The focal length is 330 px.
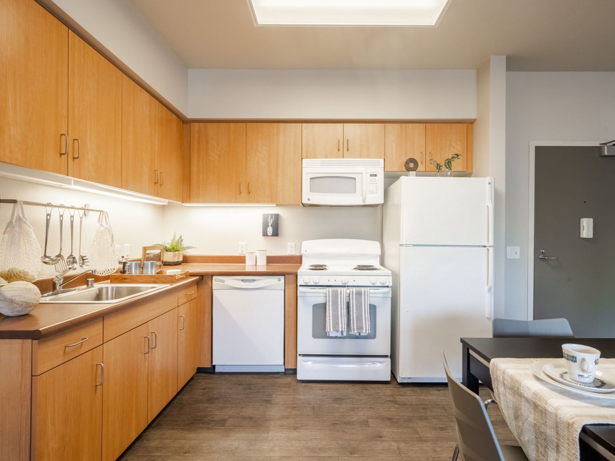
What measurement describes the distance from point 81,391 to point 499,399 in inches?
64.4

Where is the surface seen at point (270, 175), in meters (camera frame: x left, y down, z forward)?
(0.34, -0.52, 3.18)

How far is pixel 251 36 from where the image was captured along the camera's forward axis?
2.59m

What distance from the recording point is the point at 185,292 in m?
2.58

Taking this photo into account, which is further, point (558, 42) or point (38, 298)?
point (558, 42)

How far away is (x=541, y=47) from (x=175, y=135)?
3.19m

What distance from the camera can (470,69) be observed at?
9.89 feet

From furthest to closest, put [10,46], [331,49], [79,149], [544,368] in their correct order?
[331,49] > [79,149] > [10,46] > [544,368]

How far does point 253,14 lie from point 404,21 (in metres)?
1.06

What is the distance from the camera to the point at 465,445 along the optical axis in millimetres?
990

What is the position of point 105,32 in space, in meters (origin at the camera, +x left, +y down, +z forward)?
(1.17, -1.15, 1.99)

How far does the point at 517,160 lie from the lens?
306 centimetres

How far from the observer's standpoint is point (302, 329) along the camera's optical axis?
2736 millimetres

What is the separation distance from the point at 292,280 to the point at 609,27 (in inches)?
121

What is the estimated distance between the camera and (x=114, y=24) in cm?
208

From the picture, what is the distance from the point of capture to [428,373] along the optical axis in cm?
263

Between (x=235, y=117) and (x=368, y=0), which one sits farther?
(x=235, y=117)

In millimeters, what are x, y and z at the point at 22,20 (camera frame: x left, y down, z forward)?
(1229, -907, 1495)

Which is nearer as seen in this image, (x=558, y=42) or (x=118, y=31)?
(x=118, y=31)

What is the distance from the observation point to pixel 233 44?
2.72 metres

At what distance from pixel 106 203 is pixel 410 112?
105 inches

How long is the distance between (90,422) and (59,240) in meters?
1.18

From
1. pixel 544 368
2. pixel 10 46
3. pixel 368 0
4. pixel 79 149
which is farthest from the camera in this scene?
pixel 368 0
